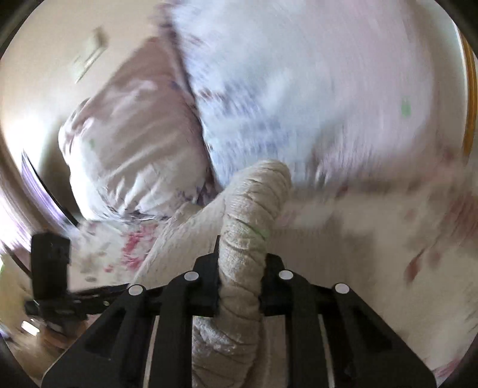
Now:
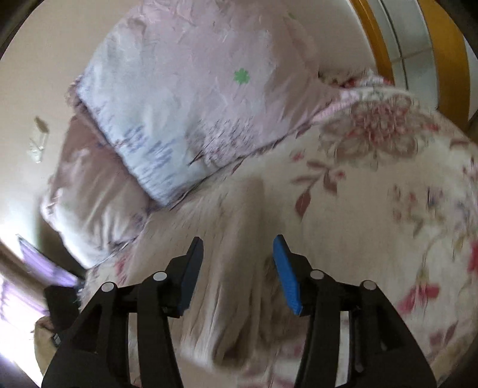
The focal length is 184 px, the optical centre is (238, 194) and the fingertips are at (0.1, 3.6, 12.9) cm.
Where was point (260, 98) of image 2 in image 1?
[408, 141]
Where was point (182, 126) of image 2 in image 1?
[322, 122]
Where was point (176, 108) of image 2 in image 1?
[328, 97]
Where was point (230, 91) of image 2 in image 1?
[391, 115]
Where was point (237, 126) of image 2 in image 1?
[375, 155]
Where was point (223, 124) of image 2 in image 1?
[364, 145]
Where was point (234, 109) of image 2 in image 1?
[383, 137]
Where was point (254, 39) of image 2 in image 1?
[425, 79]
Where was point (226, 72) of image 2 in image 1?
[396, 94]
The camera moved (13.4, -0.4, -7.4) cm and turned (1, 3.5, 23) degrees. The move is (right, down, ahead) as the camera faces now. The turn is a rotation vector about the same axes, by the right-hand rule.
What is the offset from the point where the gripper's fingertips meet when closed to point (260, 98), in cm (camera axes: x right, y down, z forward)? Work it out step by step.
Same point in image 1: (408, 141)
Lens distortion: too large to triangulate
Depth by eye ≈ 23.9 cm
Right of the camera ≈ 3.2 cm
Down from the camera ≈ -13.8 cm
From the fingertips = (right, down, depth) - fingertips = (3.2, -13.8, 23.9) - (0.1, 3.6, 12.9) = (3.1, -17.4, 11.0) cm
Between the fingers? no
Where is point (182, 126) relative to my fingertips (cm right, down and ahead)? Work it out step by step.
Same point in image 1: (322, 122)
Lens distortion: too large to triangulate
Depth by eye ≈ 26.9 cm
Right of the camera ≈ -9.0 cm
Down from the camera ≈ -10.7 cm
From the fingertips = (right, down, depth) - fingertips = (-9.0, -10.7, 26.9) - (0.1, 3.6, 12.9) = (-9.1, -14.3, 14.0) cm
Between the fingers? no
